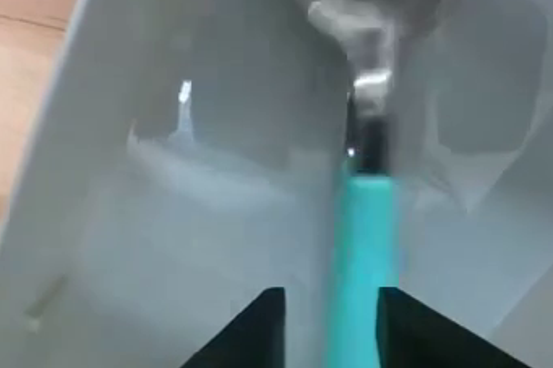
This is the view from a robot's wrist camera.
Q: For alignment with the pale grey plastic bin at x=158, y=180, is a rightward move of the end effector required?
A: No
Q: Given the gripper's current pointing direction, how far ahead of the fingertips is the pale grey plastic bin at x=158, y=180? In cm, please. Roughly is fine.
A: 4 centimeters
